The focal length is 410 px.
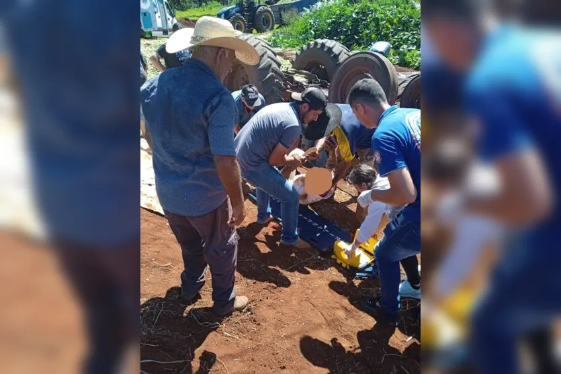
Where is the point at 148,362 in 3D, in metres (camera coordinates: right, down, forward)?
(-0.83, 1.11, 2.59)

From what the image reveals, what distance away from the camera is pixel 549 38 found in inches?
20.6

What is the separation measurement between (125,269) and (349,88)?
21.1 ft

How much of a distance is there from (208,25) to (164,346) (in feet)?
6.84

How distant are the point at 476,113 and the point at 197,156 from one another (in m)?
2.09

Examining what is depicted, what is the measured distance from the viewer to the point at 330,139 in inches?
188

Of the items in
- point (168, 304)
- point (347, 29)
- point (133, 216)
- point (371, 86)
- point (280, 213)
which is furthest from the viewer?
point (347, 29)

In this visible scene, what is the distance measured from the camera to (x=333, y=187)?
485cm

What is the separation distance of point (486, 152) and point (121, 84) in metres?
0.62

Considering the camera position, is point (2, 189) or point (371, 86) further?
point (371, 86)

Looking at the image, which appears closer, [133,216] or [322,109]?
[133,216]

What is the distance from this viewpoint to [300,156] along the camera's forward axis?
427 centimetres

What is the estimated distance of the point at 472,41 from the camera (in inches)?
22.0

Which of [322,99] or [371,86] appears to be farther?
[322,99]

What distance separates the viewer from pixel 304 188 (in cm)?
453

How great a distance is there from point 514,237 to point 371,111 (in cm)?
215

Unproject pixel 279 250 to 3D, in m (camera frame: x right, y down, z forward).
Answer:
(-0.01, 0.64, 4.14)

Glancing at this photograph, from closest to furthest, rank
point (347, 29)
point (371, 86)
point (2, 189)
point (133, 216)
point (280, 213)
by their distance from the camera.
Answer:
point (2, 189)
point (133, 216)
point (371, 86)
point (280, 213)
point (347, 29)

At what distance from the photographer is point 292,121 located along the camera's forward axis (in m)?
3.71

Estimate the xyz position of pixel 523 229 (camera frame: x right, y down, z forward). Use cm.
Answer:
(33, 6, 56)

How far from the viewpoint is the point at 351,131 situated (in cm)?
443

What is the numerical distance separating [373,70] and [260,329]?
466 cm

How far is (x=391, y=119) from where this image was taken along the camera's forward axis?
242cm
